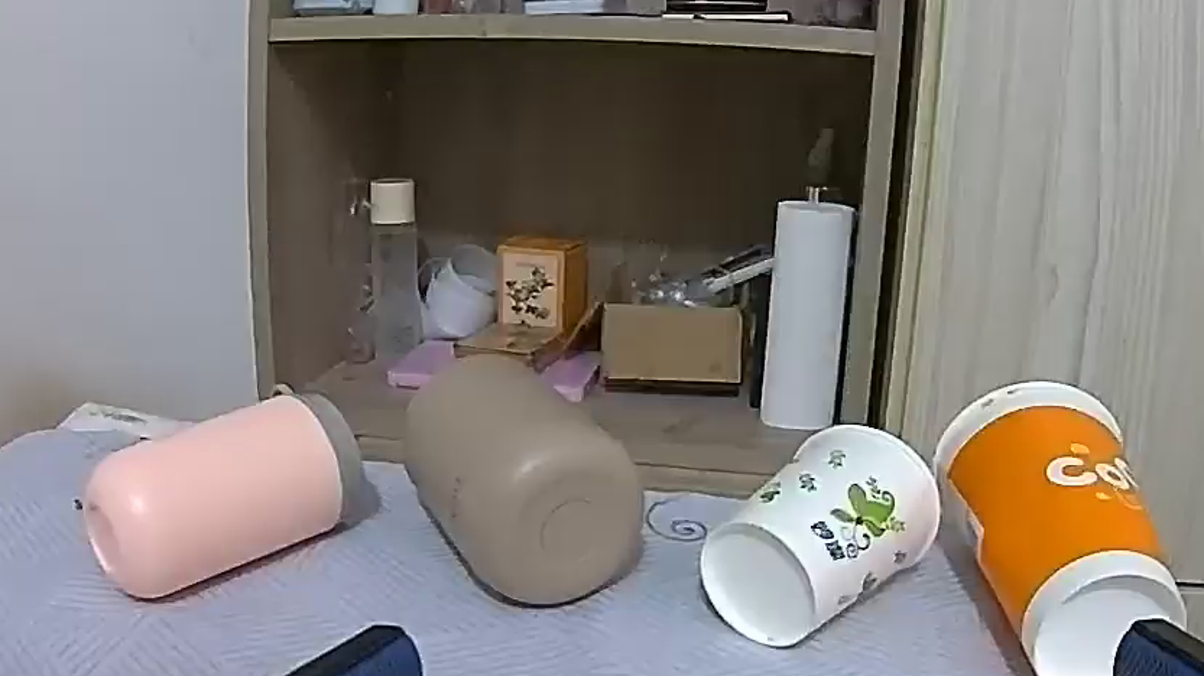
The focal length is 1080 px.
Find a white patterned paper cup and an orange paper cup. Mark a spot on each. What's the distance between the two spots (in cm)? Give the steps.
White patterned paper cup: pixel (820, 533), depth: about 38.6 cm
Orange paper cup: pixel (1060, 529), depth: about 38.3 cm
Gap in the image plane: about 8.8 cm
Depth gap = 38.6 - 38.3 = 0.3 cm
Distance = sqrt(gap in the image plane^2 + depth gap^2) = sqrt(8.8^2 + 0.3^2) = 8.8 cm
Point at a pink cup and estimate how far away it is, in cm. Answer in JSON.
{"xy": [218, 493], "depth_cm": 37.9}
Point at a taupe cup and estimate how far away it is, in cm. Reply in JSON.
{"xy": [528, 478], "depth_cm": 38.4}
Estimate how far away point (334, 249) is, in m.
0.89
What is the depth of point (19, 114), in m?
1.10
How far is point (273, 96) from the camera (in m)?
0.75
